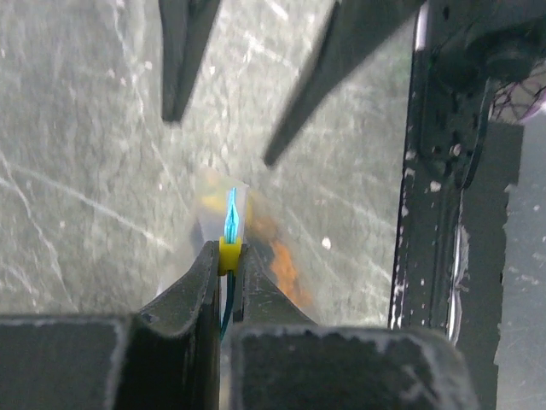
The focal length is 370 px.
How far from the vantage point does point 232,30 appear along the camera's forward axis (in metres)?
0.391

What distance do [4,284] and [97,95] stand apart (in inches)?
8.60

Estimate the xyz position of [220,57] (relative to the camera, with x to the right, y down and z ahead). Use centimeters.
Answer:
(-5.6, -15.6, 38.9)

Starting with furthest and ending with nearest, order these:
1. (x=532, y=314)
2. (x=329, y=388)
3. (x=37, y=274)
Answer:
(x=532, y=314) → (x=37, y=274) → (x=329, y=388)

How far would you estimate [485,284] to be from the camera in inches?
15.60

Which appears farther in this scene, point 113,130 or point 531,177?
point 531,177

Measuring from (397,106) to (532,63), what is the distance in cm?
12.7

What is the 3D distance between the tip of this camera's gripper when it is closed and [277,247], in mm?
238

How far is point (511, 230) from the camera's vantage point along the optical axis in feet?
1.321

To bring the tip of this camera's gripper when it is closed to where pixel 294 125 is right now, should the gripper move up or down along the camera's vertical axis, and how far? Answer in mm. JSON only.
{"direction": "up", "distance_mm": 47}

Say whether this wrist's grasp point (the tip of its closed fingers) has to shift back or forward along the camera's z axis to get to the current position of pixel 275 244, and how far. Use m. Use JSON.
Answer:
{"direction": "forward", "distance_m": 0.235}

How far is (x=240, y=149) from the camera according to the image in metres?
0.385

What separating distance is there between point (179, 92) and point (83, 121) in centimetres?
29.7

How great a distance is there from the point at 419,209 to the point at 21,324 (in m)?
0.406

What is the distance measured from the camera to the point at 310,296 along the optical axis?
384mm

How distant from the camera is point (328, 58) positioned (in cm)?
11.4

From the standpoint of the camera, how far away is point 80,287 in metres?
0.364

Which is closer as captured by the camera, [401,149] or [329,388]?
[329,388]

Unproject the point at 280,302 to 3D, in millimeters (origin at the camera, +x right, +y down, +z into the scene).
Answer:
(2, 23, 87)

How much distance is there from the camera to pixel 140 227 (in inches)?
14.66

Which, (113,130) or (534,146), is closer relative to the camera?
(113,130)

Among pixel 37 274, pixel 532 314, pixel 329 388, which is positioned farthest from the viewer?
pixel 532 314

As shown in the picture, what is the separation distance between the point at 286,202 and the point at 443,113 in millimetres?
190

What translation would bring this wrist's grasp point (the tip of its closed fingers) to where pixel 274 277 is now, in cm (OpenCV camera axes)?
(1.7, 5.6, 23.4)

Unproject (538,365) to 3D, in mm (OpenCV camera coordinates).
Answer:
(277, 167, 399)

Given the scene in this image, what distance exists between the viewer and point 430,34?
40.4 cm

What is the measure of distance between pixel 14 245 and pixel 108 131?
0.152m
